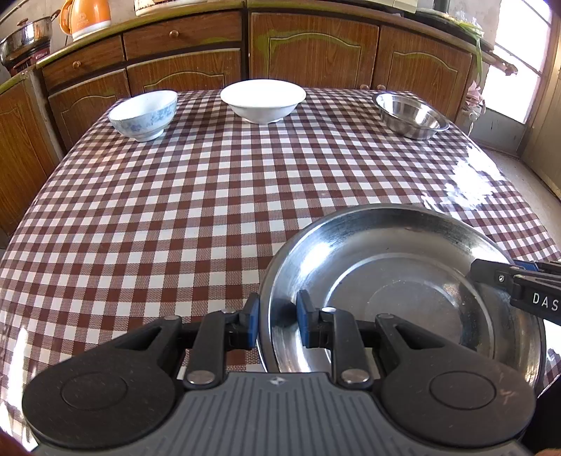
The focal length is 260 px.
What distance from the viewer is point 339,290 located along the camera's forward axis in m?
0.181

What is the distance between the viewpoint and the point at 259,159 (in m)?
0.361

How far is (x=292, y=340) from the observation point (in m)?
0.148

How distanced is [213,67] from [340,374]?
2.710 ft

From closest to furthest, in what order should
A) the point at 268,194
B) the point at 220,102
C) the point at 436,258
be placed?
the point at 436,258, the point at 268,194, the point at 220,102

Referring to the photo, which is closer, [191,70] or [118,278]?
[118,278]

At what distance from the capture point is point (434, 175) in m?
0.361

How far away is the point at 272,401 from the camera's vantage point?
5.1 centimetres

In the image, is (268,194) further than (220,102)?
No

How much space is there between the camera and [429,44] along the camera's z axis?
1.796ft

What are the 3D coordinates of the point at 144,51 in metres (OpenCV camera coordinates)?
(-0.408, -0.566, 0.560)

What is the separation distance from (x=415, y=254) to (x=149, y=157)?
0.391 metres

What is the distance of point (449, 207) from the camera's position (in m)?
0.309

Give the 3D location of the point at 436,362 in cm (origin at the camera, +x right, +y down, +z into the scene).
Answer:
(4.4, 3.5, 5.8)

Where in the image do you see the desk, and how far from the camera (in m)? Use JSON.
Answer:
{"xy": [210, 210], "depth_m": 0.294}

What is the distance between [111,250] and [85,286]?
0.053m

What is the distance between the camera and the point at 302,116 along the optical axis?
0.461 metres

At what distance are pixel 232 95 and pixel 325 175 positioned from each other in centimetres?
25.2
